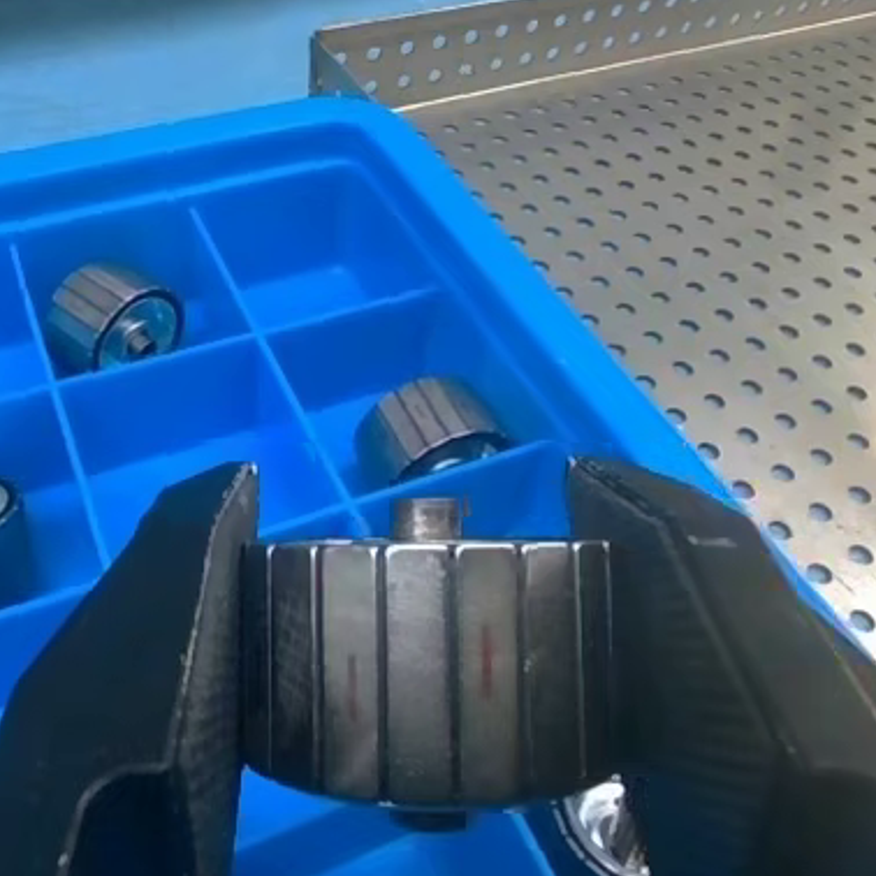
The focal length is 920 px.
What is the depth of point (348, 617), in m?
0.076
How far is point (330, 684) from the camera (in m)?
0.076
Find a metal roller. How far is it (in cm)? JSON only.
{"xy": [425, 666], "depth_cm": 7.4}
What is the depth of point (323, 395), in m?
0.247
